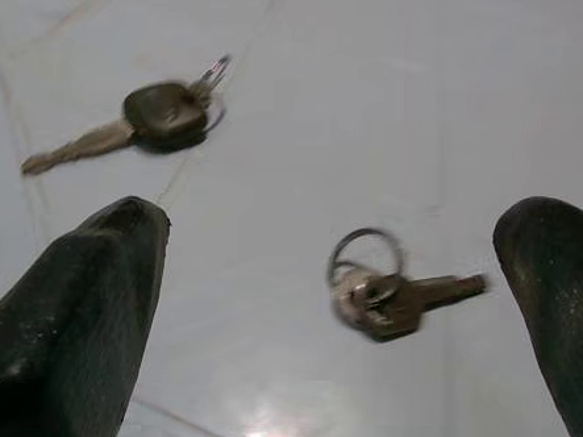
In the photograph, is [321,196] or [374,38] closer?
[321,196]

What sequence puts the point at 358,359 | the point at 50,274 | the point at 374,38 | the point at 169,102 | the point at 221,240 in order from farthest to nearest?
the point at 374,38 > the point at 169,102 > the point at 221,240 > the point at 358,359 > the point at 50,274

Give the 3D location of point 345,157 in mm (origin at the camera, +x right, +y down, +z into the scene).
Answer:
(23, -27, 228)

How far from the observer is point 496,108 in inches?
10.56

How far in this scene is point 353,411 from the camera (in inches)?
5.94

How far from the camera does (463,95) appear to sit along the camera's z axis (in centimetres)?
27.3

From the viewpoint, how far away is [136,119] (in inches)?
8.58

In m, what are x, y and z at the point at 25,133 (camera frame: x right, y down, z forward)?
(-0.111, -0.036, 0.219)

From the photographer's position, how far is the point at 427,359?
16.4 cm

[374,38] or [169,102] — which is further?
[374,38]

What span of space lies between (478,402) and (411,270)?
0.048 meters

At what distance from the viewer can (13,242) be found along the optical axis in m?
0.180

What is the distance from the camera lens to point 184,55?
273mm

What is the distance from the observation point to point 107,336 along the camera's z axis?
72mm

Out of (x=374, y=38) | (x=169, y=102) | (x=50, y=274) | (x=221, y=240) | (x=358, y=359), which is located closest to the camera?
(x=50, y=274)

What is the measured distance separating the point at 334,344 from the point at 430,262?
1.97 inches

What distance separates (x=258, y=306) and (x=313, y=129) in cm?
9.8

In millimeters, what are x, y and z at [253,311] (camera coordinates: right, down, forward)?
(-12, 29, 170)

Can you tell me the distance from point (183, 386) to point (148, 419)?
13mm

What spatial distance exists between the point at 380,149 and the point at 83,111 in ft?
0.437

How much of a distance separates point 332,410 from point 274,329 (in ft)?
0.097

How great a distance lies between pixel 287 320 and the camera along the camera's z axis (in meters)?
0.169

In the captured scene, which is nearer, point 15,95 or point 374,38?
point 15,95
